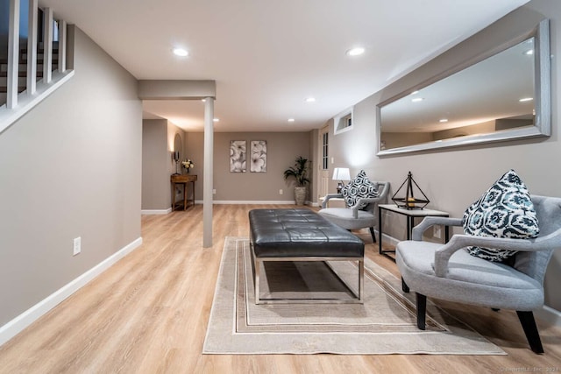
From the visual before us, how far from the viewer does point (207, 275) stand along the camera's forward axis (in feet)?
7.74

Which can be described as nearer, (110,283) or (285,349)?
(285,349)

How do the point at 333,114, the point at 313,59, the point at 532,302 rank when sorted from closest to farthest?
the point at 532,302
the point at 313,59
the point at 333,114

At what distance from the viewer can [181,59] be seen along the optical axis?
2.68 meters

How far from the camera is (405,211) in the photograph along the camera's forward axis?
258 cm

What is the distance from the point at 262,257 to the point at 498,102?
2126mm

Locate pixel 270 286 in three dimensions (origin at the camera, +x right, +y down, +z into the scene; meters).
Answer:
(-0.08, 0.81, 2.11)

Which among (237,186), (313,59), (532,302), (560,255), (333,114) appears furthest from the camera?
(237,186)

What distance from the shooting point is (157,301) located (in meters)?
1.87

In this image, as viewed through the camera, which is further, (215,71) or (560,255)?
(215,71)

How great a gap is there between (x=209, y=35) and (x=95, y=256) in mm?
2213

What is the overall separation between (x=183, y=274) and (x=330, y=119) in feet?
14.9

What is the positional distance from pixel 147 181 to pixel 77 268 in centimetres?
395

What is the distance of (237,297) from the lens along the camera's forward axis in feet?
6.34

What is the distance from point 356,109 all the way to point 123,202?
3707 mm

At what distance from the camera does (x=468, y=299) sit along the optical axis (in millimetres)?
1395

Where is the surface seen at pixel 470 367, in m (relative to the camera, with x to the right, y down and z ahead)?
(0.91, 0.87, 1.25)

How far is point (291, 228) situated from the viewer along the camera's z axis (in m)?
2.18

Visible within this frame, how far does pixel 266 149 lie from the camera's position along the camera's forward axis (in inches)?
297

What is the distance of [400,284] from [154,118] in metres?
5.59

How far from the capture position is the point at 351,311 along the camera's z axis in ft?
5.72

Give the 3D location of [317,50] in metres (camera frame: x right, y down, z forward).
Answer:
(0.36, -1.31, 2.48)

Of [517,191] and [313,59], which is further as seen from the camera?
[313,59]
